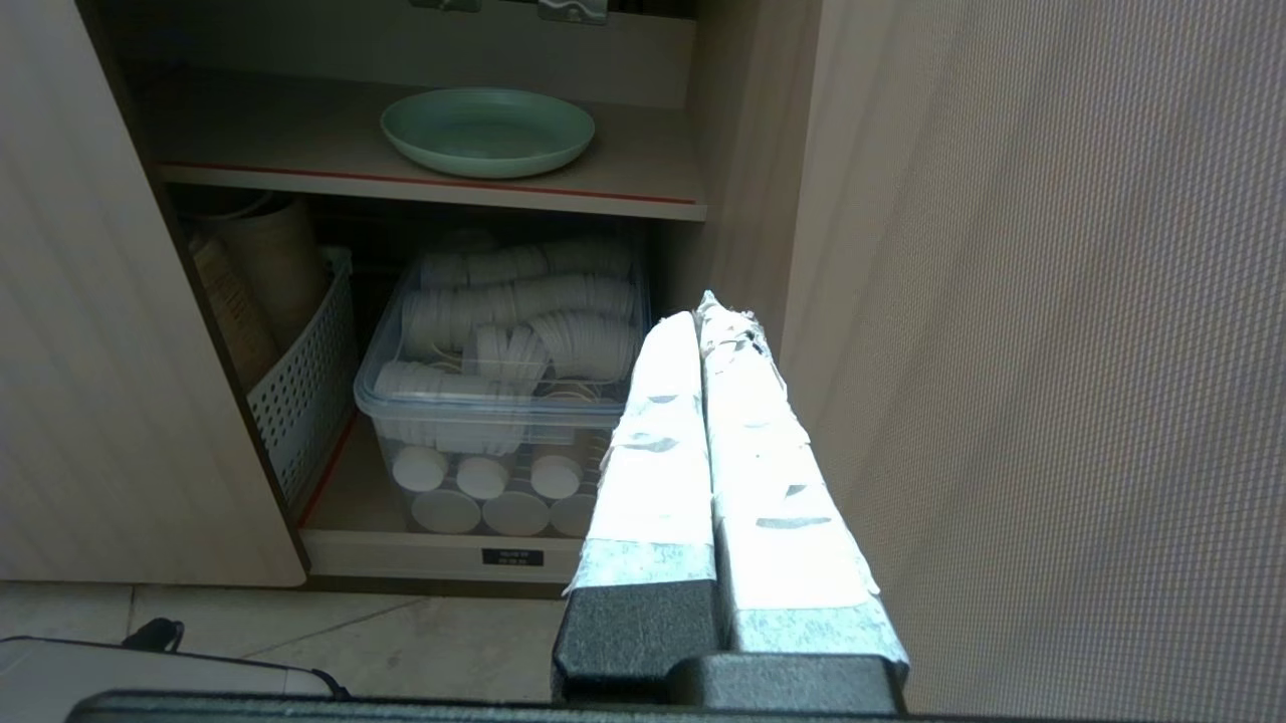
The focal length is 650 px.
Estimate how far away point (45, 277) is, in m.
0.47
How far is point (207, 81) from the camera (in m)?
0.71
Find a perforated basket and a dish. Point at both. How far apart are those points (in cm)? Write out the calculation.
Perforated basket: at (301, 372), depth ≈ 76.1 cm
Dish: at (488, 129), depth ≈ 68.2 cm
Gap across the image ≈ 35.4 cm
Depth gap = 76.1 - 68.2 = 7.9 cm
Total distance = √(gap across the image² + depth gap²) = √(35.4² + 7.9²) = 36.3 cm
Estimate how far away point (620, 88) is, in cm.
78.9
